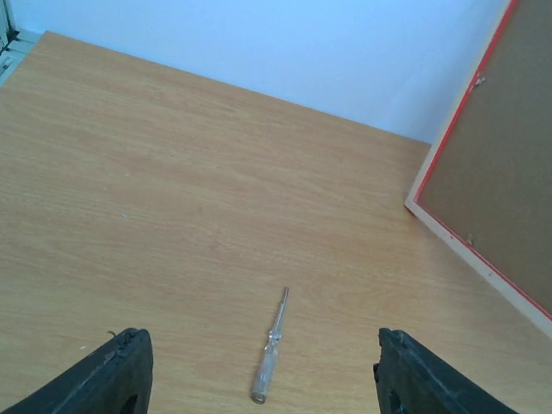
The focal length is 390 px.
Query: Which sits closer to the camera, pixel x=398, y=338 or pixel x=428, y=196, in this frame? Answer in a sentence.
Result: Of the two, pixel x=398, y=338 and pixel x=428, y=196, the one nearest the camera is pixel x=398, y=338.
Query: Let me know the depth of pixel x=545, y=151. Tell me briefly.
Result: The picture puts pixel x=545, y=151 at a depth of 44.0 cm.
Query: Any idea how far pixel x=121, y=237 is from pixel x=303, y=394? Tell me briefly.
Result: From pixel x=121, y=237 to pixel x=303, y=394 it is 25.7 cm.
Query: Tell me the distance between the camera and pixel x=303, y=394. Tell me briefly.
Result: The distance from the camera to pixel x=303, y=394 is 38.6 cm.
